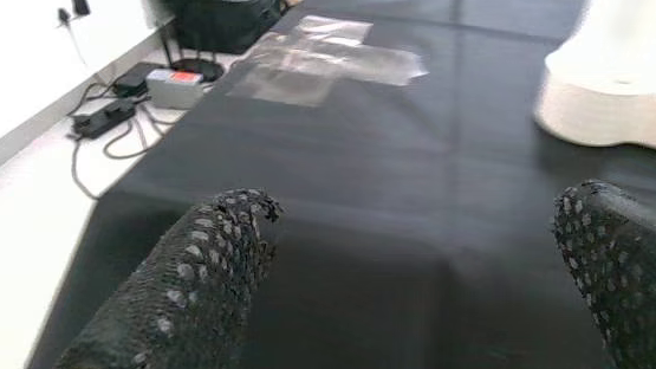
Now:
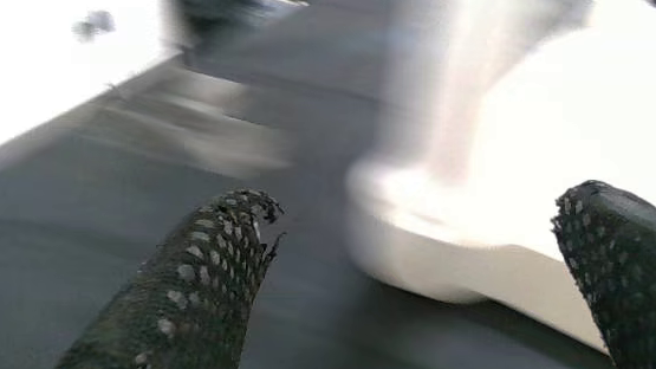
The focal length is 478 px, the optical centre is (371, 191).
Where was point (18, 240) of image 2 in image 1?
[299, 120]
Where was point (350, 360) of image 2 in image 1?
[578, 164]
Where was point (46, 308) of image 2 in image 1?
[358, 154]
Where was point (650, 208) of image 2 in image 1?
on the gripper
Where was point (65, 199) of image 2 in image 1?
[305, 94]
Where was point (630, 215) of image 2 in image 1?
on the gripper
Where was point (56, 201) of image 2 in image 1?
[300, 96]
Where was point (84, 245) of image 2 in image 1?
[348, 119]
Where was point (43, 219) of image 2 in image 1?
[302, 107]
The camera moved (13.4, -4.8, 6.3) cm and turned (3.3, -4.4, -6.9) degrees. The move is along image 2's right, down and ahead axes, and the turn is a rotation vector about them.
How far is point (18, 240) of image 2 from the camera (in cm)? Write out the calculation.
Same point in image 1: (299, 120)
Lens distortion: small
With the camera's turn undone = (299, 120) rotated by (-3.3, 4.4, 6.9) degrees = (344, 143)
Shift in x = 344 − 18 = 326 px
Pixels from centre = 344 − 371 = -27 px
Depth = (focal length × move right − pixels from centre × move ahead) / shift = (478 × 13.4 − (-27) × 6.3) / 326 = (6405.2 − (-170.1)) / 326 = 6575.3 / 326 = 20.2 cm
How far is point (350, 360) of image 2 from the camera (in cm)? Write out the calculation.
Same point in image 1: (578, 164)
Lens distortion: small
With the camera's turn undone = (578, 164) rotated by (-3.3, 4.4, 6.9) degrees = (623, 219)
Shift in x = 623 − 350 = 273 px
Pixels from centre = 623 − 371 = 252 px
Depth = (focal length × move right − pixels from centre × move ahead) / shift = (478 × 13.4 − 252 × 6.3) / 273 = (6405.2 − 1587.6) / 273 = 4817.6 / 273 = 17.6 cm
